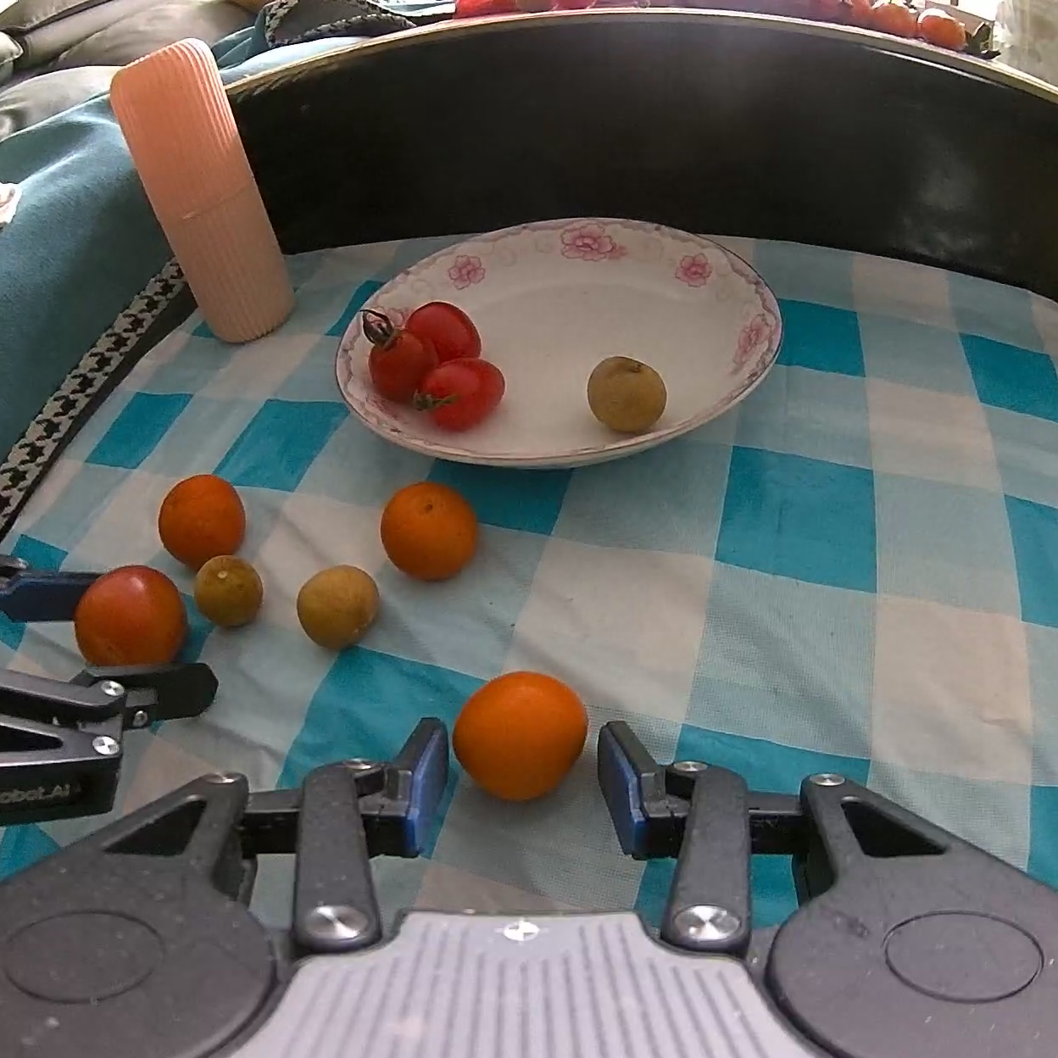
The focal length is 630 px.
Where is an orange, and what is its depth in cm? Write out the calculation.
Pixel: (520, 734)
Edges: (480, 786), (559, 681)
Size in pixels = √((559 - 480)² + (786 - 681)²) = 131 px
Actual size ≈ 2.9 cm
Distance = focal length · actual size / size in pixels = 630 · 2.9 / 131 = 13.9 cm
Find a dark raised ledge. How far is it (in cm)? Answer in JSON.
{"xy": [687, 128], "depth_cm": 24.6}
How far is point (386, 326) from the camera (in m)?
0.222
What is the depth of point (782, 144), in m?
0.235
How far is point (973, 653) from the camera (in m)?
0.156
